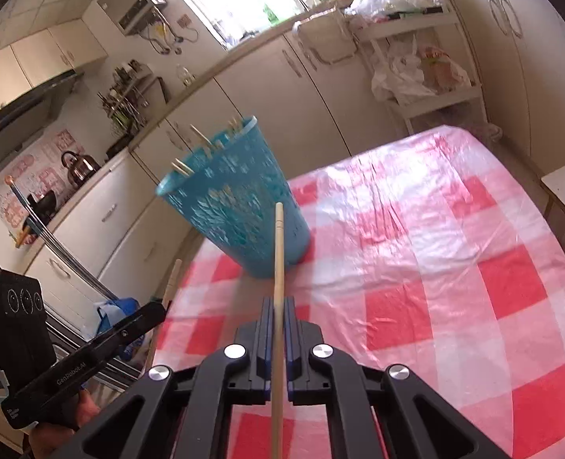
**The perforated blue plastic holder at <238, 205> is how far from the camera? (in cm)**
22.1 centimeters, roughly.

**The red-checked tablecloth at <434, 280> is how far from the camera? (in cm)**
17.6 centimeters, roughly.

**The surface at <379, 251> is how far from the camera? (in cm)**
23.3 centimeters, roughly.

**The surface at <250, 227> is how far from the camera? (in cm)**
23.8 centimeters, roughly.

**The surface at <355, 349> is how far from the camera? (in cm)**
17.4 centimeters, roughly.

**The surface at <122, 122> is how far from the camera? (in cm)**
149.3 centimeters, roughly.

**If you stretched a string from the red-checked tablecloth at <434, 280> straight to the perforated blue plastic holder at <238, 205>, how long would it be? (in cm)**
They're about 18.9 centimeters apart.

**Work out whether the surface at <350, 288> or the surface at <374, 138> is the more distant one.**
Probably the surface at <374, 138>.

